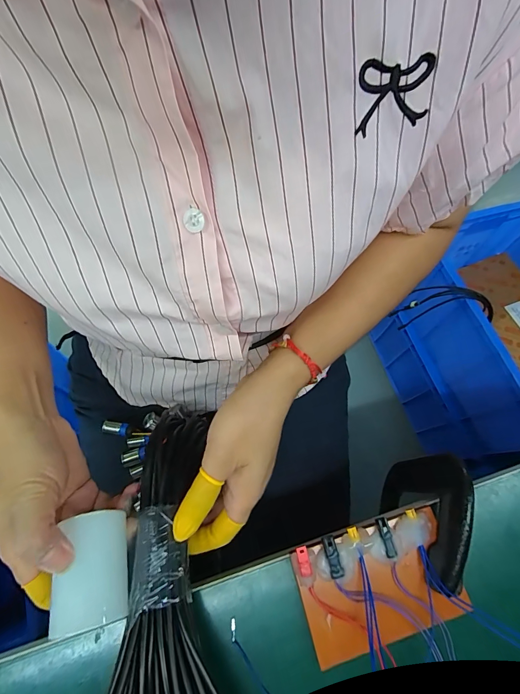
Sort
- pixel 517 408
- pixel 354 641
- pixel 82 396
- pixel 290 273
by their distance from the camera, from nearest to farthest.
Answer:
pixel 290 273 → pixel 354 641 → pixel 82 396 → pixel 517 408

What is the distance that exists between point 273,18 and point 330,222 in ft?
0.294

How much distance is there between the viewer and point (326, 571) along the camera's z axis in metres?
0.243

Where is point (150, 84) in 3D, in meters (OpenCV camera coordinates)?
(-0.047, -0.112, 0.142)

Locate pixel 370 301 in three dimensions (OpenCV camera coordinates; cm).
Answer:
(9.7, -4.0, 29.2)

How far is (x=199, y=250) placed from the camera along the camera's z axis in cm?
19.0

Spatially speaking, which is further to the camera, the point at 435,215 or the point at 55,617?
the point at 435,215

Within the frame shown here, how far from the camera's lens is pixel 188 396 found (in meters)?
0.393

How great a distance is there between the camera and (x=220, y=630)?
0.238 metres

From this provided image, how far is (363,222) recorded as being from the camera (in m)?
0.197

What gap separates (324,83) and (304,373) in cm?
18.2

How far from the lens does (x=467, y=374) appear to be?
30.13 inches

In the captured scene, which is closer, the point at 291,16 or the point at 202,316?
the point at 291,16

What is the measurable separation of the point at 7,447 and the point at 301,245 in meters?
0.249

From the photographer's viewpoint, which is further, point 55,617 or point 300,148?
point 55,617

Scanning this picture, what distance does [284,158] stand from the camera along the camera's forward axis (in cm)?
16.6

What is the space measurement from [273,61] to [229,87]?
0.073 feet

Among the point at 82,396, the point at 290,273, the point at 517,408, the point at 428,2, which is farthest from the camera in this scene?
the point at 517,408

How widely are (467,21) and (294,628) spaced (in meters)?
0.364

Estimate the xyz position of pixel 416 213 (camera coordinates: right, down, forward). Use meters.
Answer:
(0.122, -0.104, 0.259)

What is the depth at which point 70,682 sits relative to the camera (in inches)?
8.68

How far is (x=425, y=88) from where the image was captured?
154 mm

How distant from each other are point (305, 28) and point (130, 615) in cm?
33.8
